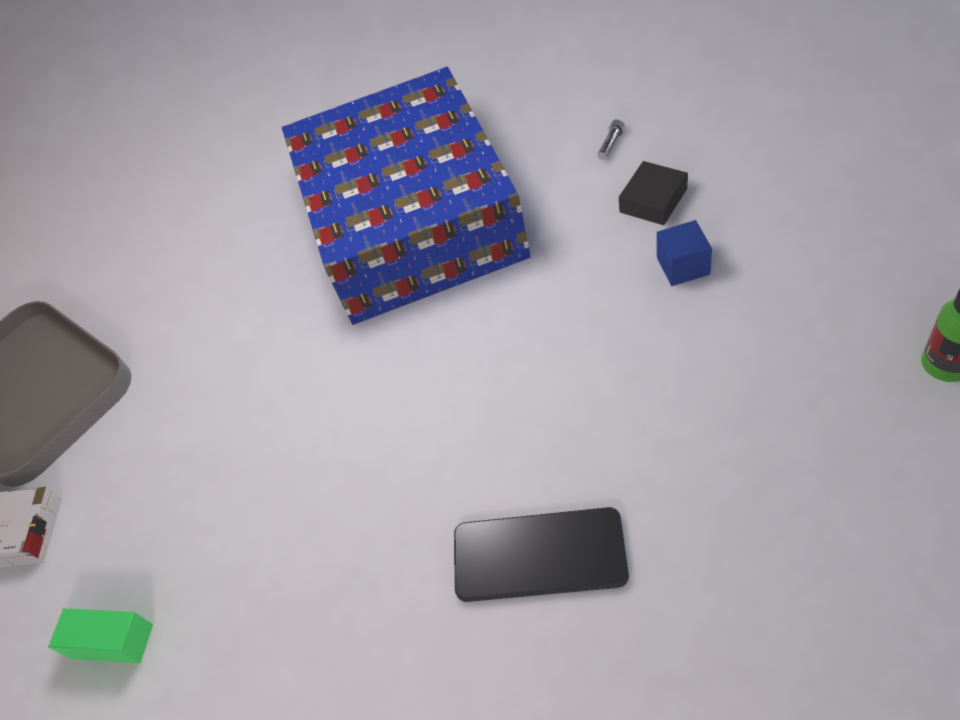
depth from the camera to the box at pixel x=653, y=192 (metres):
0.942
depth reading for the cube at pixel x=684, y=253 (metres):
0.862
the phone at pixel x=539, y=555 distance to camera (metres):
0.741
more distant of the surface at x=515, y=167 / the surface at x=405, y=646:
surface at x=515, y=167
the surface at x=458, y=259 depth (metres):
0.918
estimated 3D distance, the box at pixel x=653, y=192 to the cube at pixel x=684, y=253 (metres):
0.113
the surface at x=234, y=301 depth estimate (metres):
0.998
